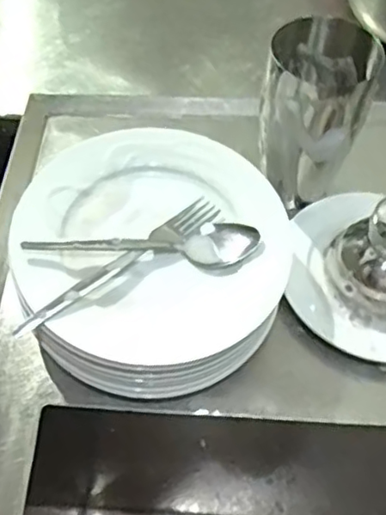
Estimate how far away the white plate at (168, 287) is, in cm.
46.0
